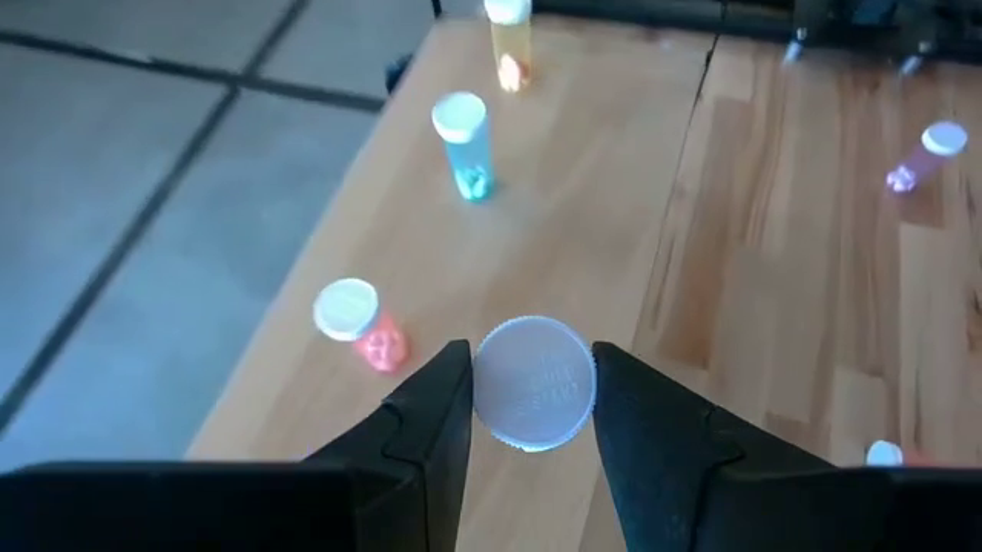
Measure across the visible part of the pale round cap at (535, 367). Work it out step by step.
Physical span ≈ 2.6 cm
Edge pixels: (535, 316), (535, 451)
Span in pixels = 451 - 316 = 135 px
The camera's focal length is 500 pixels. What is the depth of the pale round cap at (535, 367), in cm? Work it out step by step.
Depth = focal length * physical span / span in pixels = 500 * 2.6 / 135 = 9.6 cm
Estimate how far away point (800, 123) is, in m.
0.47
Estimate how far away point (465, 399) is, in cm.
8.4
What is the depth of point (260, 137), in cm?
170.9
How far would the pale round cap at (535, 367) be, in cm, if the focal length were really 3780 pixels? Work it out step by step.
Depth = focal length * physical span / span in pixels = 3780 * 2.6 / 135 = 72.8 cm
